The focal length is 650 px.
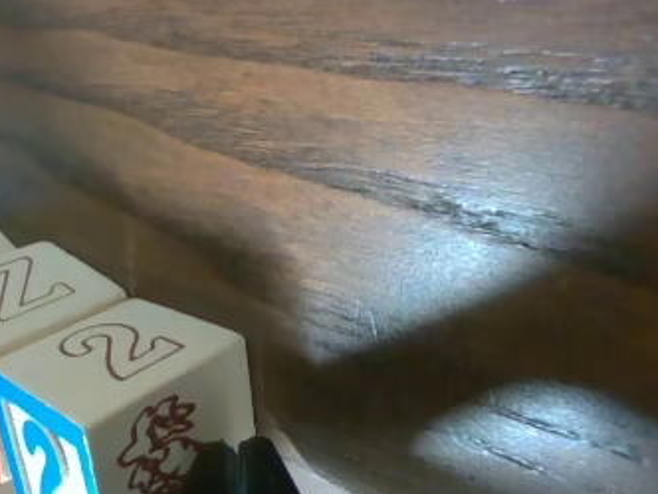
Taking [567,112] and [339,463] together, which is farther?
[339,463]

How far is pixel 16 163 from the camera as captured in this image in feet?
0.42

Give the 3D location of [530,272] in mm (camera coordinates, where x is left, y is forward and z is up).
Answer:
(-20, 68, -3)

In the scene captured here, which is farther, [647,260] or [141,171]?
[141,171]

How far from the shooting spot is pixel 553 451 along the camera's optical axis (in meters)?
0.07

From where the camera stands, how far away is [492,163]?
0.218ft

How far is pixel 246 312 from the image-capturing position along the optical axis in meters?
0.10

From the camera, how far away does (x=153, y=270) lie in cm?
10.9

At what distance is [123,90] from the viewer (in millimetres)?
98

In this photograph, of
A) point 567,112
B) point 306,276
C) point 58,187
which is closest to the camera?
point 567,112

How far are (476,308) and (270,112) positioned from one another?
0.113 feet

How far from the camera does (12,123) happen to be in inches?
4.88

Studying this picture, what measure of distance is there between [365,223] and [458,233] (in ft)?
0.04

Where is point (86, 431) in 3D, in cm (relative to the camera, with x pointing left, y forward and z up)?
(3.1, 7.7, -2.3)

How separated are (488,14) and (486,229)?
0.068 feet

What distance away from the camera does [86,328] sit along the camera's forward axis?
0.329 feet

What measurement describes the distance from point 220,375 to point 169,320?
1.5cm

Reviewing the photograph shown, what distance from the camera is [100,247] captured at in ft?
0.38

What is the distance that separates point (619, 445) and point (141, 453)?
0.06 m

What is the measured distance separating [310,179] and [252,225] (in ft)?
0.04

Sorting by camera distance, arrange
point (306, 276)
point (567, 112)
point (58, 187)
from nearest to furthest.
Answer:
point (567, 112)
point (306, 276)
point (58, 187)

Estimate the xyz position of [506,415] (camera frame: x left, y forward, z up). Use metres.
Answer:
(-0.019, 0.075, -0.019)
